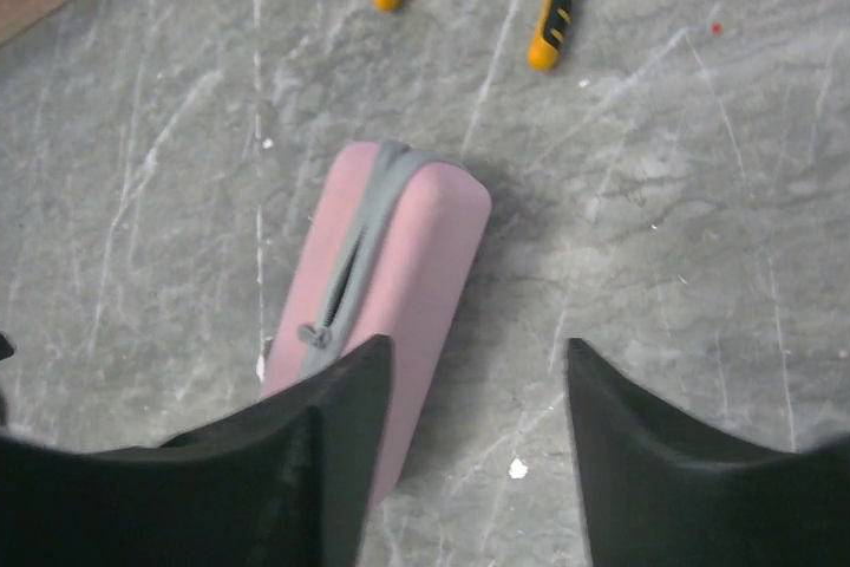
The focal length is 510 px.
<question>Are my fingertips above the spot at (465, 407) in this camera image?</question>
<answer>yes</answer>
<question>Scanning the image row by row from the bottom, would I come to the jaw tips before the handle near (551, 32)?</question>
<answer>yes</answer>
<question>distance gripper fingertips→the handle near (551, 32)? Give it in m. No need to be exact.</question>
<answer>0.15 m</answer>
